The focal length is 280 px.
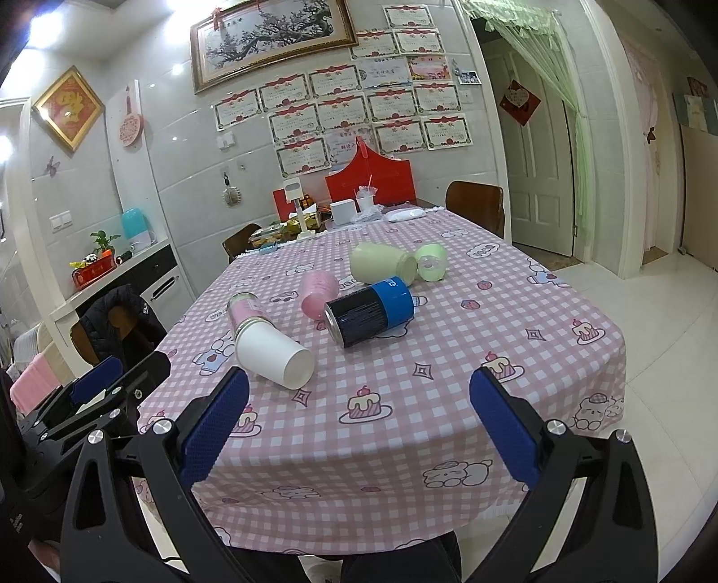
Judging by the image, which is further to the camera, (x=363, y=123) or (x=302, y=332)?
(x=363, y=123)

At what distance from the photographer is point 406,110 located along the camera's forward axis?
4.197 ft

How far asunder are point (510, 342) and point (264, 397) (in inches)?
12.46

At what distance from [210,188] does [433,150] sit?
130.7 cm

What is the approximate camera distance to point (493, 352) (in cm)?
29.8

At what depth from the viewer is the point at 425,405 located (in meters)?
0.259

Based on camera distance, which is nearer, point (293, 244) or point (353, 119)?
point (293, 244)

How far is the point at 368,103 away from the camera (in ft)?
4.120

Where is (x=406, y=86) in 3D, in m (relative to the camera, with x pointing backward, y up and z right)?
(-1.213, 1.142, 0.268)

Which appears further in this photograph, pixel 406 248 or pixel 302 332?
pixel 406 248

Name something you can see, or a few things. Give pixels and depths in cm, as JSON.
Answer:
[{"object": "small green cup", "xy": [431, 261], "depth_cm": 47.8}, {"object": "pink cup", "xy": [317, 293], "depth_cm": 43.8}, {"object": "black-and-blue can", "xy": [370, 311], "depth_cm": 35.5}, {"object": "pink-and-green bottle", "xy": [246, 309], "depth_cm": 40.0}, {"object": "pale green cup", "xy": [380, 264], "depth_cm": 47.8}, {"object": "white paper cup", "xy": [273, 354], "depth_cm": 30.5}]

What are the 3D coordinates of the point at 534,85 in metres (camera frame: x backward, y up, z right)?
(-1.428, 1.680, 1.439)

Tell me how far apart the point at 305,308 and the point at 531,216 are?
2485 mm

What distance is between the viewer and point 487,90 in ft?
3.976

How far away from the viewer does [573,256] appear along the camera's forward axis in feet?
6.159

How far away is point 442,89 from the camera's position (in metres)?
1.220

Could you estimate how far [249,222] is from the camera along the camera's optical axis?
4.908 ft

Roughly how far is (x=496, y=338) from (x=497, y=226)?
0.693 meters
